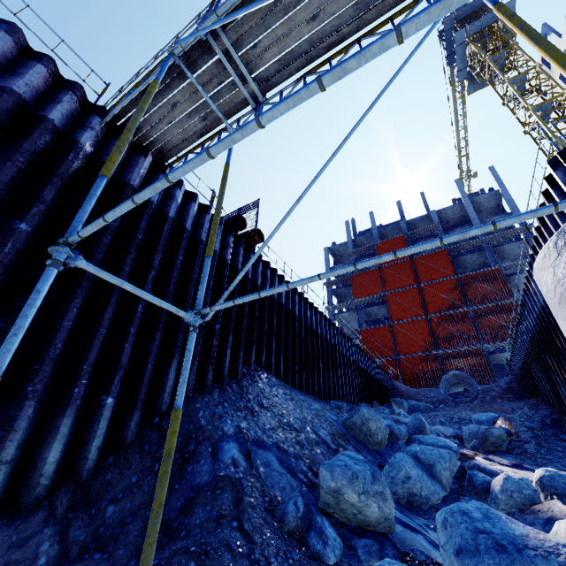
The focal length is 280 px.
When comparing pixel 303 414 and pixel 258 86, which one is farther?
pixel 303 414

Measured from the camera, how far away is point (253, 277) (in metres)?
9.08

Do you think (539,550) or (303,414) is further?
(303,414)

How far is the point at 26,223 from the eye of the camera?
159 inches

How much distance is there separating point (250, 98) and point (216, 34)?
3.54 ft

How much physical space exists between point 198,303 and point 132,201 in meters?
1.76

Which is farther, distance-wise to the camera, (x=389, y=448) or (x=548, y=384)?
(x=548, y=384)

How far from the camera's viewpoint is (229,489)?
154 inches

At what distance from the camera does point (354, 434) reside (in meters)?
7.71

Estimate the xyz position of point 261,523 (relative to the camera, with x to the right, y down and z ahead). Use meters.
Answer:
(-0.27, 3.00, 3.52)

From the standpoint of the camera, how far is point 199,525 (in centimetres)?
337

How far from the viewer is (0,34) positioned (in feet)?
14.5

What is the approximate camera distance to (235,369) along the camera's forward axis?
23.4 feet

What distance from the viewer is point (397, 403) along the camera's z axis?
17.2 m

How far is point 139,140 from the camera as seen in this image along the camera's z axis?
20.7 ft

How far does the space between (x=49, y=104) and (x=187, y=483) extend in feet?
21.4

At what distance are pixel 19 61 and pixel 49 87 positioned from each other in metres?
0.45

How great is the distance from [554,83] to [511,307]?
65.0ft

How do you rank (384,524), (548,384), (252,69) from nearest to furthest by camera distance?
(384,524)
(252,69)
(548,384)

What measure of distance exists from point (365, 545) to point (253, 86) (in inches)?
291

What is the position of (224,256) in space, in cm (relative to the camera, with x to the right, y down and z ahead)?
(-165, -73, 794)

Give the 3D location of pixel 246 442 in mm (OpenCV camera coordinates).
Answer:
(-644, 2803, 4969)

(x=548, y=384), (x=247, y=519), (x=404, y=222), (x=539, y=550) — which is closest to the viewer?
(x=539, y=550)
